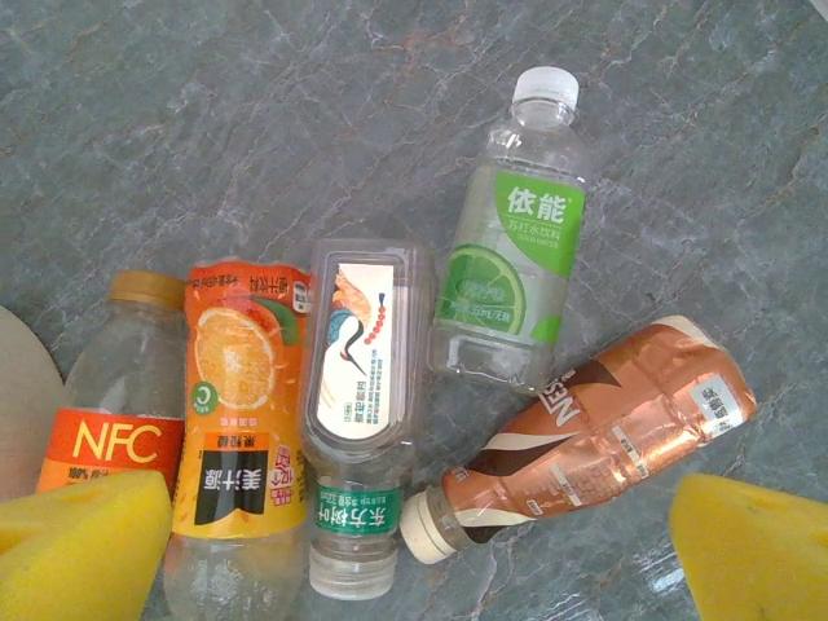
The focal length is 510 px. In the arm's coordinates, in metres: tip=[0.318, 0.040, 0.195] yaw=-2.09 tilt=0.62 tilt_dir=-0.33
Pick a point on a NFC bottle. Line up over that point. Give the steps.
NFC bottle: at (117, 414)
Where the gripper would land: (465, 422)
Gap right in the image: about -0.160 m
Gap up in the image: about 0.006 m
Image right, in the arm's axes = (cos(yaw), sin(yaw)) = (cos(-2.09), sin(-2.09)) = (-0.496, -0.868)
Image up, in the arm's axes = (-sin(yaw), cos(yaw)) = (0.868, -0.496)
Move = gap right * image right + gap up * image up = -0.160 * (-0.496, -0.868) + 0.006 * (0.868, -0.496) = (0.085, 0.136) m
Target = tip + move = (0.318, 0.040) + (0.085, 0.136) = (0.403, 0.176) m
Distance to move = sqrt(0.085^2 + 0.136^2) = 0.160 m
Lined up before the move (within 0.02 m)? 0.160 >= 0.02, so no
